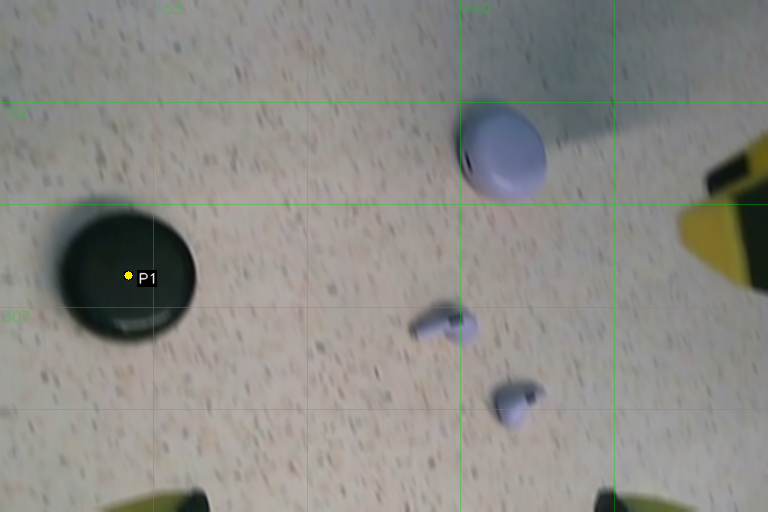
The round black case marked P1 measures 4.7 centimetres across.
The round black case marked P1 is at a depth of 26.9 centimetres.
